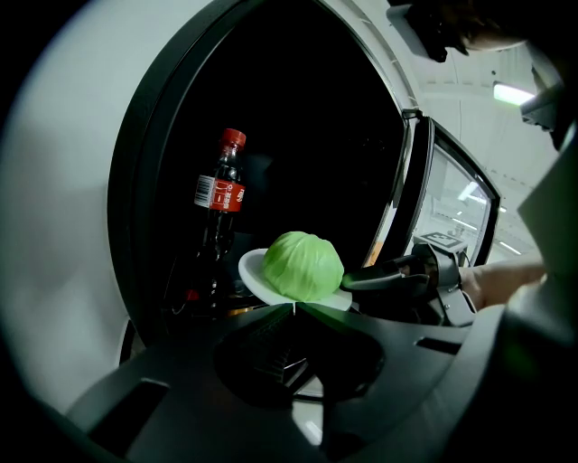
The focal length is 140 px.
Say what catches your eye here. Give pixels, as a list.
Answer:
- plate (251, 271)
- open fridge (307, 127)
- cola bottle (219, 212)
- cabbage (302, 265)

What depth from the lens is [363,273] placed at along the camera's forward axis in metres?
0.161
